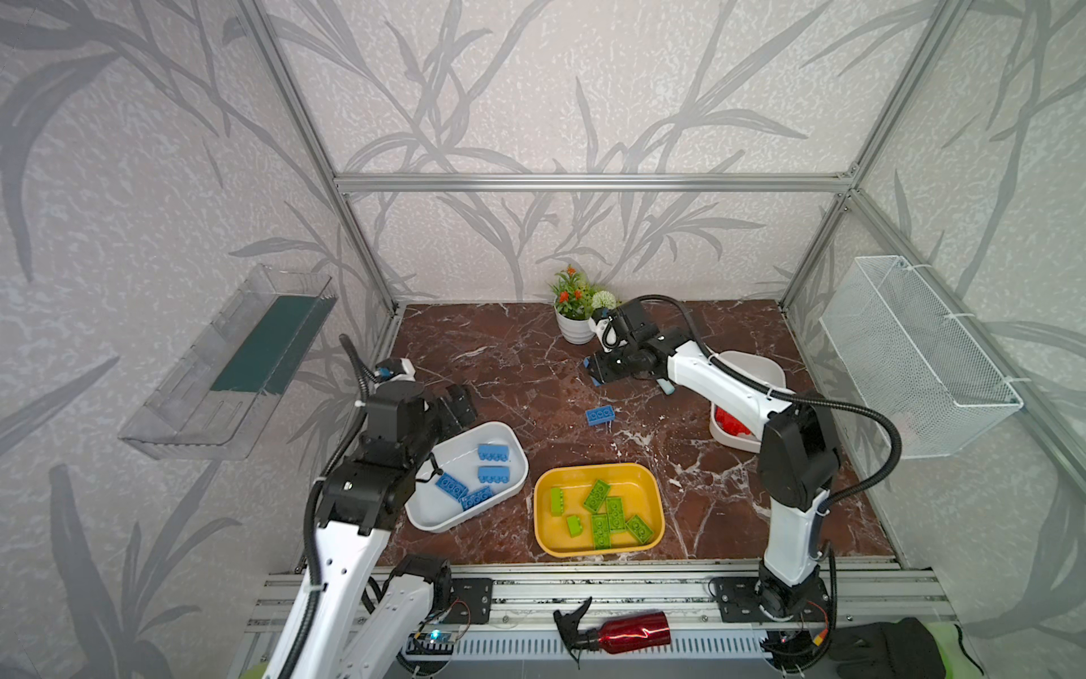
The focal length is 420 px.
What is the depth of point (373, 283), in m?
1.133
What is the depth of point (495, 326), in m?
1.179
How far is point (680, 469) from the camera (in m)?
0.910
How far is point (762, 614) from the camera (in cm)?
73.5
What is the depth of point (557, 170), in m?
0.958
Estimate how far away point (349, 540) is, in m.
0.432
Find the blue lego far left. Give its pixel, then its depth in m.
(467, 498), 0.857 m
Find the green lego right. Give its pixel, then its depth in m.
(595, 499), 0.845 m
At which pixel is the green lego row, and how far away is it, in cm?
(574, 527), 80.6 cm
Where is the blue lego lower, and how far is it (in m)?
(488, 472), 0.916 m
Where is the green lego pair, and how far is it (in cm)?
(613, 520), 82.1 cm
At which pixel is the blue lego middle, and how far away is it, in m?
(487, 451), 0.907 m
